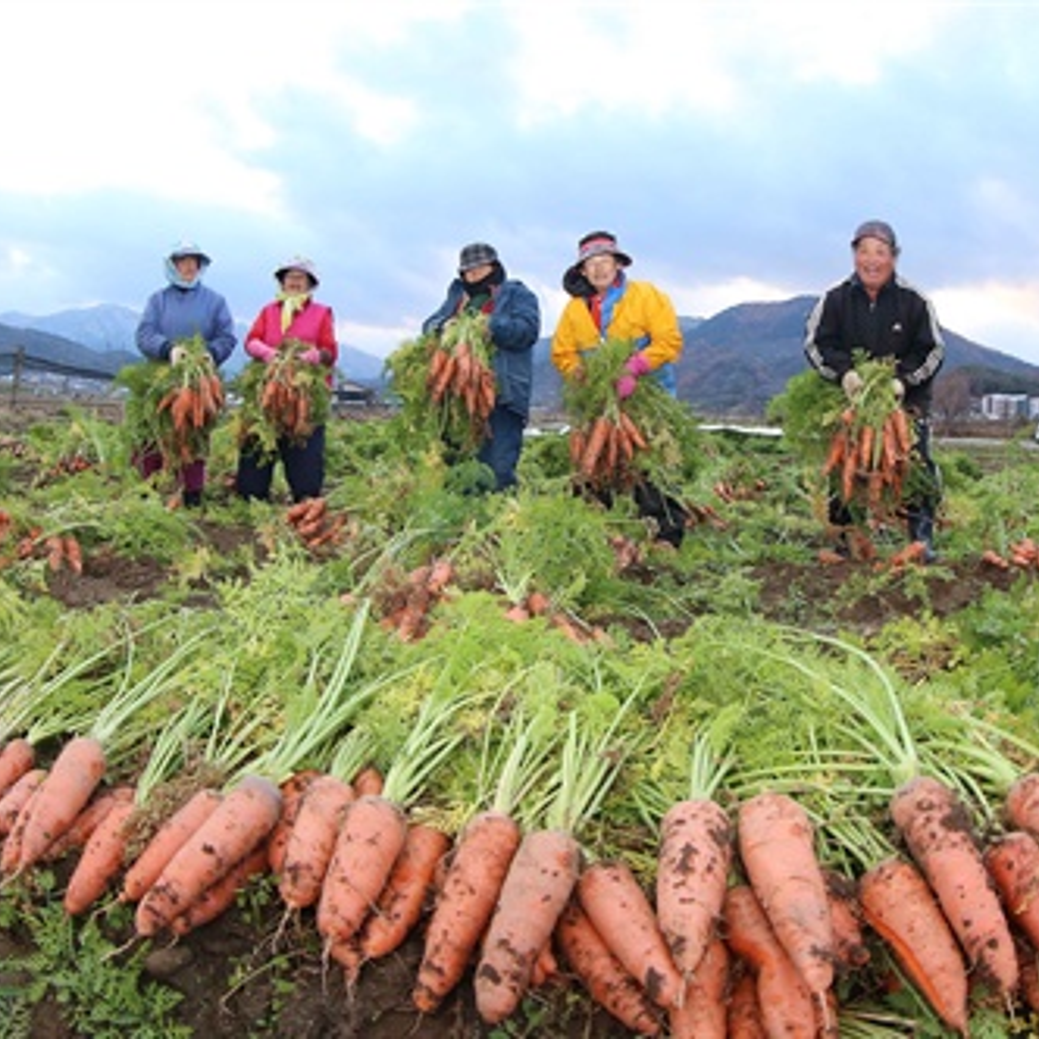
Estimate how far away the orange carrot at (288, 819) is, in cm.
315.4
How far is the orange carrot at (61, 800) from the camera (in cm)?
330.9
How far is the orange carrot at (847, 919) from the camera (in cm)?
264.6
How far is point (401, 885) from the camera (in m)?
2.87
